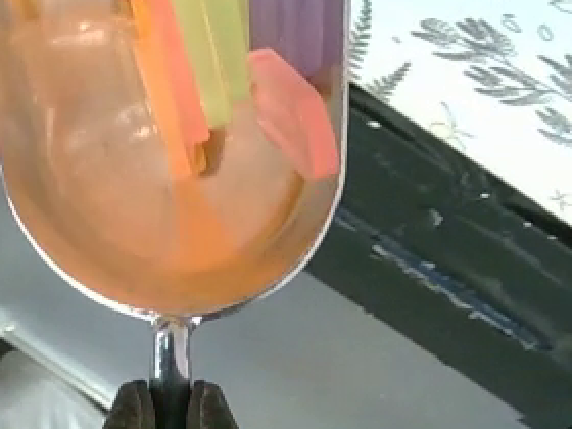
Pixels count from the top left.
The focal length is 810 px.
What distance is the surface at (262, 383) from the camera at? 56.4 cm
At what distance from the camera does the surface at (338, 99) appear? 12.9 cm
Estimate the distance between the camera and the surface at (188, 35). 12.1 cm
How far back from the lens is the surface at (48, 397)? 99.3 cm
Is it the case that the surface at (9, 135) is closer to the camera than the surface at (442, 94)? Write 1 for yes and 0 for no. 1
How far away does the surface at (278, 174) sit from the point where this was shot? 12.7 cm
